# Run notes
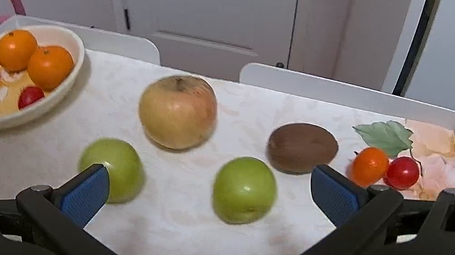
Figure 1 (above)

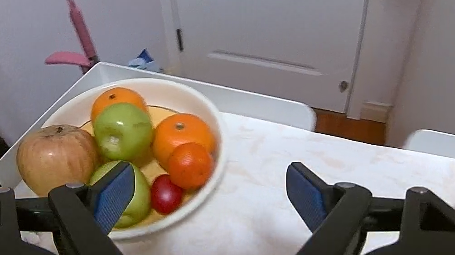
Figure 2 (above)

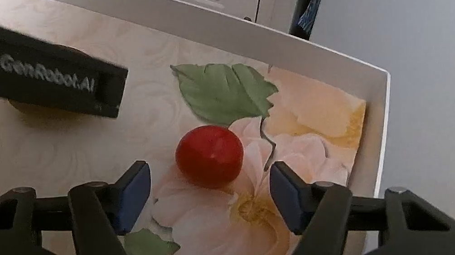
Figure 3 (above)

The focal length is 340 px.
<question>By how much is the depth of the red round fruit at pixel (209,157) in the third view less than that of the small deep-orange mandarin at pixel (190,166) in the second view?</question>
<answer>4.2 in</answer>
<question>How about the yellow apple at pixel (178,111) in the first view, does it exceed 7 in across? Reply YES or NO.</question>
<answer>NO</answer>
